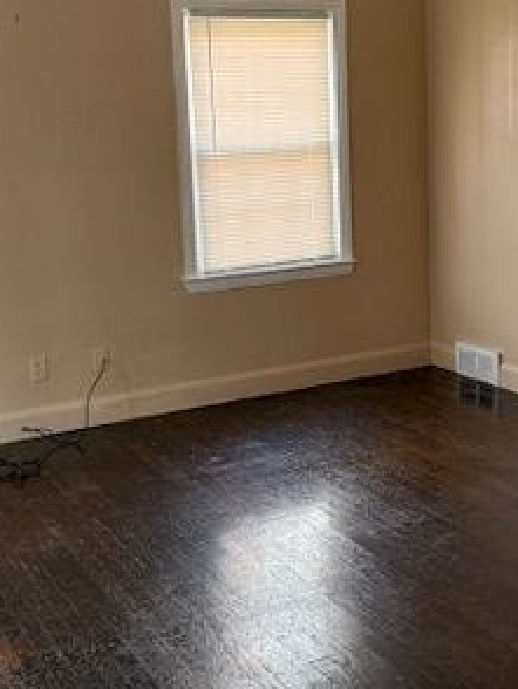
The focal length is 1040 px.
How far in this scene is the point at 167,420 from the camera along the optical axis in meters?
5.47

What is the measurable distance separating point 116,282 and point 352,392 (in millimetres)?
1487

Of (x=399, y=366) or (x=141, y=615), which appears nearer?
(x=141, y=615)

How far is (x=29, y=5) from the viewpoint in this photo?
4835 millimetres

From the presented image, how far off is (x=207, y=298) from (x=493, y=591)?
2.57m

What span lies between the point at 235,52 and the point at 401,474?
93.4 inches

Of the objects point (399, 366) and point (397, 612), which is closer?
point (397, 612)

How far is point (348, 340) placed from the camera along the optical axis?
6057mm

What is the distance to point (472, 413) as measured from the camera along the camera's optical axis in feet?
17.7

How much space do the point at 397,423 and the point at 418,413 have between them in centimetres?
19

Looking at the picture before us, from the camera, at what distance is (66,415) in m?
5.32

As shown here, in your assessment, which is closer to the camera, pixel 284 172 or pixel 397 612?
pixel 397 612

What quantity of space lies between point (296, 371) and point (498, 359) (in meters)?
1.13

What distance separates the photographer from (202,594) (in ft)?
11.7

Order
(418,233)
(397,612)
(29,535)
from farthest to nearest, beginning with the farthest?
(418,233) > (29,535) > (397,612)

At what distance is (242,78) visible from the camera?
543 centimetres

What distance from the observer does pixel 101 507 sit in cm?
438

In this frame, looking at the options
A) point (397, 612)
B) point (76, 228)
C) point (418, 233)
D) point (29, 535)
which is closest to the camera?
point (397, 612)

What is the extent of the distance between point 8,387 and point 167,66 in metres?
1.78

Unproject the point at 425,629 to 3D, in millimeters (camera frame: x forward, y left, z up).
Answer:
(3253, -512, -867)

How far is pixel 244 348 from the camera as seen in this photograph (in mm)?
5744

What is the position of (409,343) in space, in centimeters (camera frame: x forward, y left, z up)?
(627, -91, 1)

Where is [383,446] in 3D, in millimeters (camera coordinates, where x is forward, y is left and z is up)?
(4963, -590, -478)
